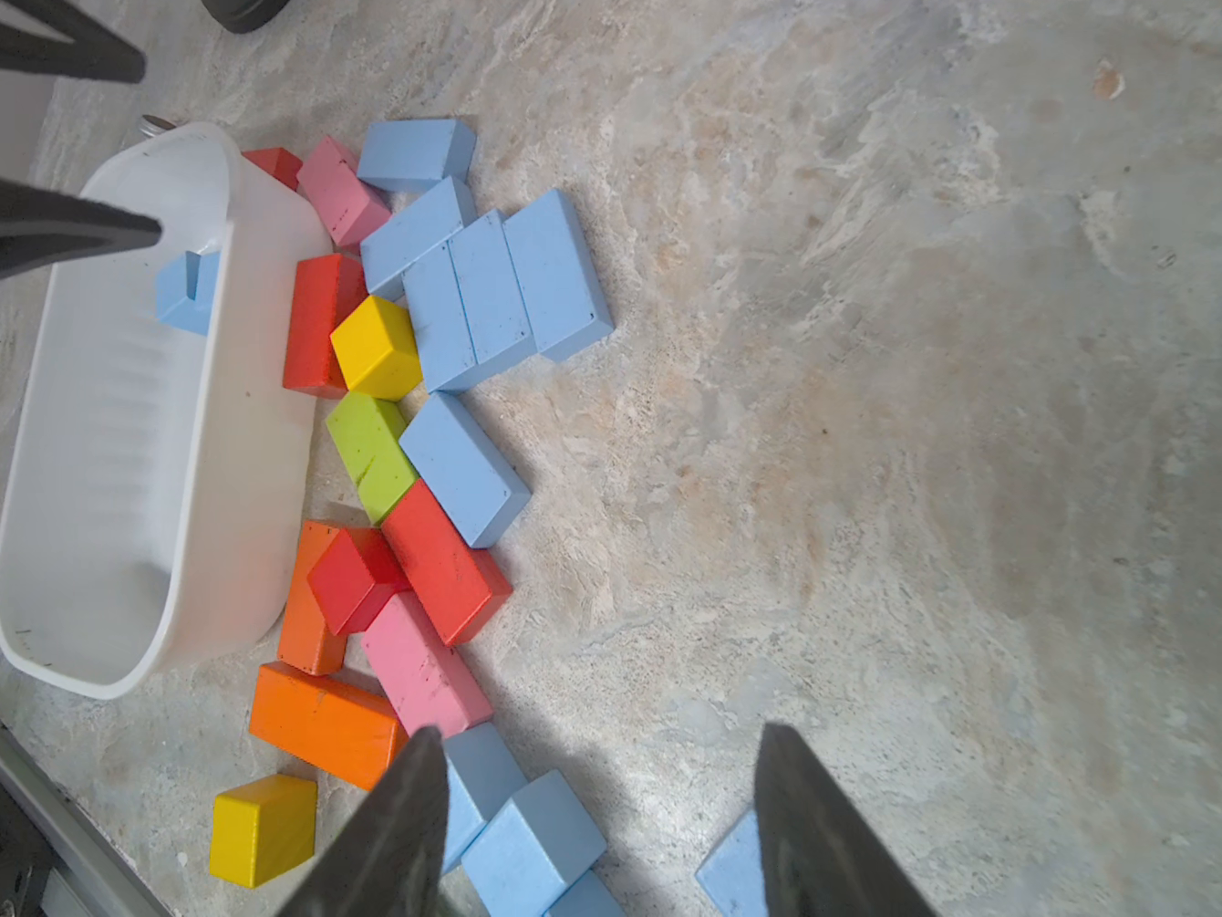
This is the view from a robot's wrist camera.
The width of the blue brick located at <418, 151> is 0.034 metres.
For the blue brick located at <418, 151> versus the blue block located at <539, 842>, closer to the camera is the blue block.
